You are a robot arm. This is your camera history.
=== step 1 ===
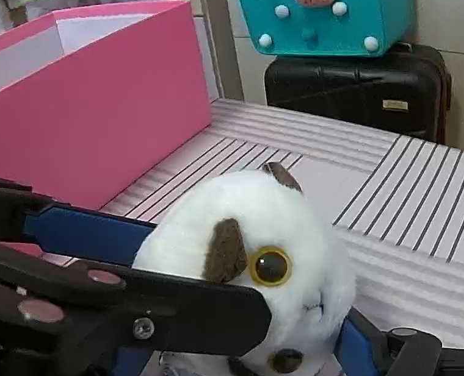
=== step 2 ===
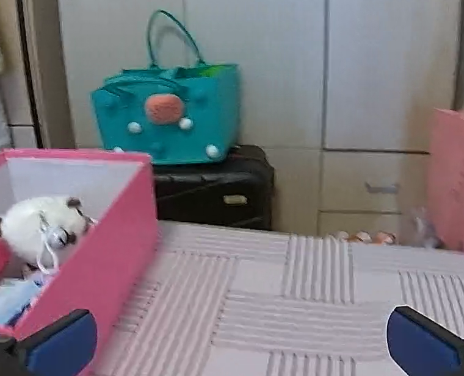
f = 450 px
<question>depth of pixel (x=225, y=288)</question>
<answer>It's roughly 0.453 m from the lens.</answer>
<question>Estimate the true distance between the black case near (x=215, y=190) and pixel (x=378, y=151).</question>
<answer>I'd say 0.477 m.</answer>
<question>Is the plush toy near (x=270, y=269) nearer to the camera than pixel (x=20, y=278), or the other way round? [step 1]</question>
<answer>Pretty sure it's pixel (x=20, y=278).</answer>
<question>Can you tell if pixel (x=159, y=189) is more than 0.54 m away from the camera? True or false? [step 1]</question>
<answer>False.</answer>
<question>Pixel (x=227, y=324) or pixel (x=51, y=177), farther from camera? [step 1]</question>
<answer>Farther: pixel (x=51, y=177)</answer>
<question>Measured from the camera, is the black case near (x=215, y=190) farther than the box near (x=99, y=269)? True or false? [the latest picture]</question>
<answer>True.</answer>
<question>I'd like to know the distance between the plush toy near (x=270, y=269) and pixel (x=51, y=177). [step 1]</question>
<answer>0.197 m</answer>
